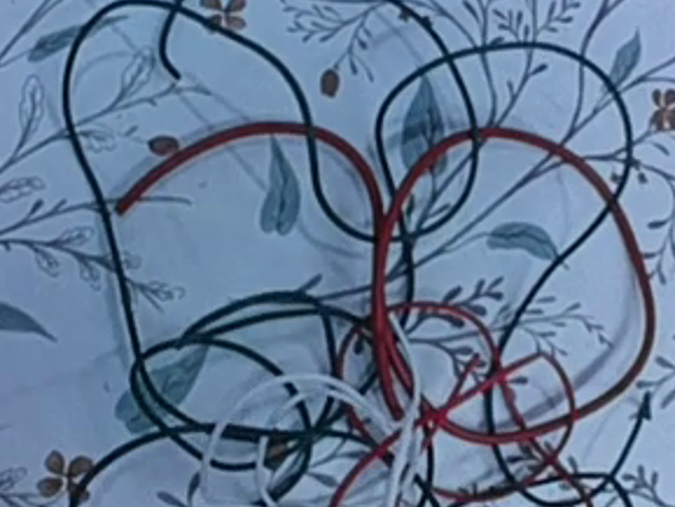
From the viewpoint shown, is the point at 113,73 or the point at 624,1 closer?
the point at 113,73

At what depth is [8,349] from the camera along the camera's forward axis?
19.1cm

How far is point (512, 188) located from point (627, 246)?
4.3cm

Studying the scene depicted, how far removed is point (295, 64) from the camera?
0.22 meters

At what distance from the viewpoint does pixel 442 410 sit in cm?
21.0

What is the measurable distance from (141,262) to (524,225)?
109mm

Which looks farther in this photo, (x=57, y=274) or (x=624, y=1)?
(x=624, y=1)

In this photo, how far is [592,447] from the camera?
22.5cm

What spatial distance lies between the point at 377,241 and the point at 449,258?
0.097 feet

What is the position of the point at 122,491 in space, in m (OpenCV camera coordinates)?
(-0.054, 0.062, 0.193)

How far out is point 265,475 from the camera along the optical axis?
202 millimetres

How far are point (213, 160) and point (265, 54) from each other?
0.03 m

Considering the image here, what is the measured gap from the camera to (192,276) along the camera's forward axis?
204 mm

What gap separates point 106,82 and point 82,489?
0.11 meters

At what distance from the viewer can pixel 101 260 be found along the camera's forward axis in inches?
7.83

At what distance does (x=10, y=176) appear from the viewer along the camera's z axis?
7.69 inches

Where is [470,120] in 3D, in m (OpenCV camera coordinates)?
(0.039, -0.038, 0.227)

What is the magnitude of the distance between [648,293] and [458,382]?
6.6 cm

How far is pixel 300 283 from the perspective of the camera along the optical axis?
21.0 cm

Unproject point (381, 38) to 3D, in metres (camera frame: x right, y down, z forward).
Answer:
(0.013, -0.062, 0.224)

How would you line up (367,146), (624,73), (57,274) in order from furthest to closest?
(624,73), (367,146), (57,274)

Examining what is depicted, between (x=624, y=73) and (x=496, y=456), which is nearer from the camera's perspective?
(x=496, y=456)

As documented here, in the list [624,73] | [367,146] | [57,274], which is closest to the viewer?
[57,274]
